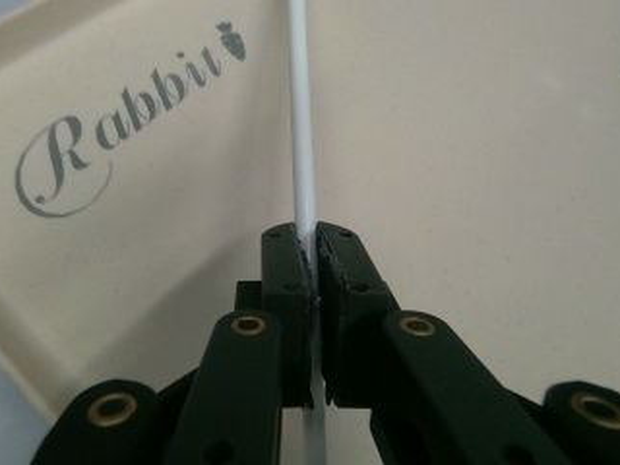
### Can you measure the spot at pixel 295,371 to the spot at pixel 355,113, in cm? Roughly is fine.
12 centimeters

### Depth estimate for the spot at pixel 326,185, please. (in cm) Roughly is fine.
15 centimeters.

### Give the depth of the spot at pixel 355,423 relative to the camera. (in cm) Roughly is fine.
Maybe 11 centimeters.

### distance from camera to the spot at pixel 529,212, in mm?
Close to 163 millimeters.

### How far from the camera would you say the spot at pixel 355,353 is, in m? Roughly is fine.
0.08 meters from the camera.

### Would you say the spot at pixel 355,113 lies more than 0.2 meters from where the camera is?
No.

